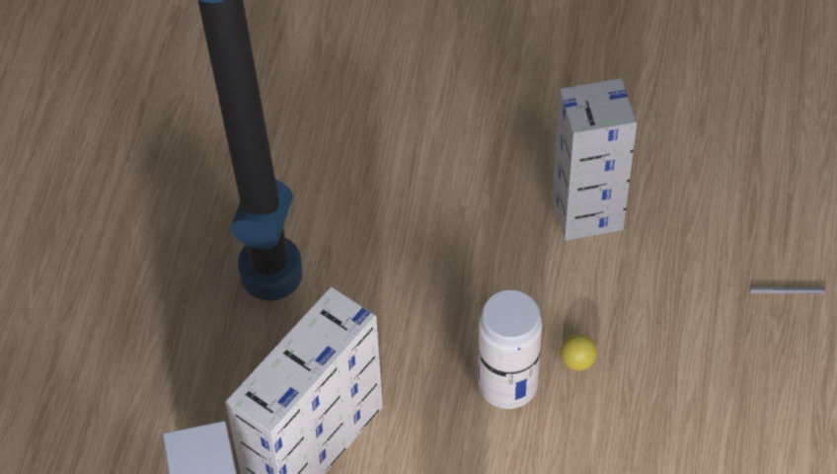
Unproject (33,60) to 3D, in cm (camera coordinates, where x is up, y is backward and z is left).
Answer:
(21.4, -237.4, 46.8)

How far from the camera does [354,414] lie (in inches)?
80.43

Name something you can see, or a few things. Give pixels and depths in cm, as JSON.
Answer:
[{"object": "ball", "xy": [578, 352], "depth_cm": 209.6}]

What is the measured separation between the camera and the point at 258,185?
2.016 metres

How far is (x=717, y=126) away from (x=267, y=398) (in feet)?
2.305

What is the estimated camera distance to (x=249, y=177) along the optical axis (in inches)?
78.88

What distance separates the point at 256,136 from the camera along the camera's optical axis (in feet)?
6.403

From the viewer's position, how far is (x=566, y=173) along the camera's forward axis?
213.2 centimetres

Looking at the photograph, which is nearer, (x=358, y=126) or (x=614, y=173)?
(x=614, y=173)

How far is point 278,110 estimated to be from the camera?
232.7cm

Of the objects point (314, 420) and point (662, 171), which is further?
point (662, 171)

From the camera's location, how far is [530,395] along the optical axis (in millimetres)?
2091

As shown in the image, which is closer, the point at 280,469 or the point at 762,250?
the point at 280,469

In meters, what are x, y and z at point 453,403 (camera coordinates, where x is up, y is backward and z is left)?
(-0.179, -2.107, -0.038)

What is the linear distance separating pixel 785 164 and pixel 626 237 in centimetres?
21.4

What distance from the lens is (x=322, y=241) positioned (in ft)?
7.296

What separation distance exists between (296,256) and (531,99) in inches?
14.28

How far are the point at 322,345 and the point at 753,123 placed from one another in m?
0.662
